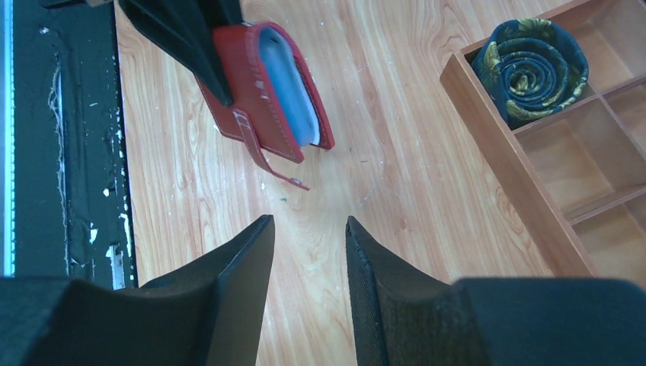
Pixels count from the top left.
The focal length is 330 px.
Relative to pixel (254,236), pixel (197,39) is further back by 5.7 centimetres.
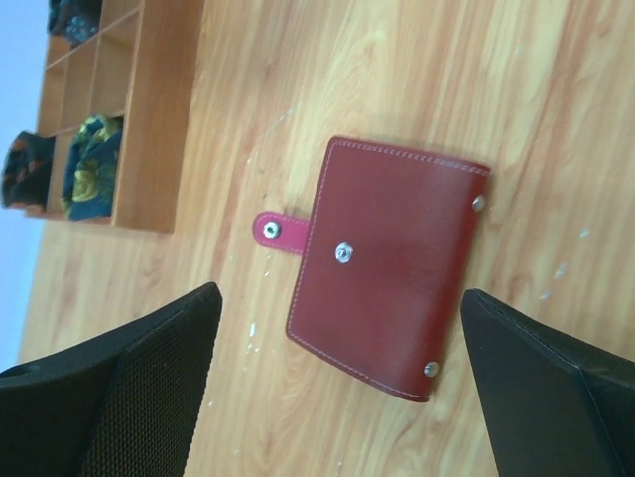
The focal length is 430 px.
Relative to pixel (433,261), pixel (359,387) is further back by 4.4 centimetres.
